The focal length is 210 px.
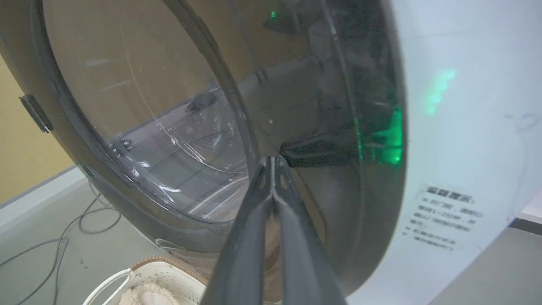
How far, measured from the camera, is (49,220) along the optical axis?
0.709 m

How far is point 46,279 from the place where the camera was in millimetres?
539

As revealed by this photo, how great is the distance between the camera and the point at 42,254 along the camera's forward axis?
601mm

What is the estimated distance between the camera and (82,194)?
2.649 ft

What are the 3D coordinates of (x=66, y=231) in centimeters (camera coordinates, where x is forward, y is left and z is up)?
(66.9, 69.6, -27.0)

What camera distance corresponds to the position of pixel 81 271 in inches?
21.92

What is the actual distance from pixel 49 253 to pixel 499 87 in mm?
999

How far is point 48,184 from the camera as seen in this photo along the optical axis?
2.566ft

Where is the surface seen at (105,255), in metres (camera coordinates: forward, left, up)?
(0.593, 0.490, -0.309)

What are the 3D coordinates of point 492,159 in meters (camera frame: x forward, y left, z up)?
(0.075, -0.085, -0.003)

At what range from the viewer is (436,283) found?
121 millimetres

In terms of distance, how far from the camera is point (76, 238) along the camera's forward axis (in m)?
0.644

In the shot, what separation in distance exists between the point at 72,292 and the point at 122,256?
0.137m

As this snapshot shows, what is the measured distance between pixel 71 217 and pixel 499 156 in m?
1.054

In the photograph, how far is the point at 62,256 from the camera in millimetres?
595
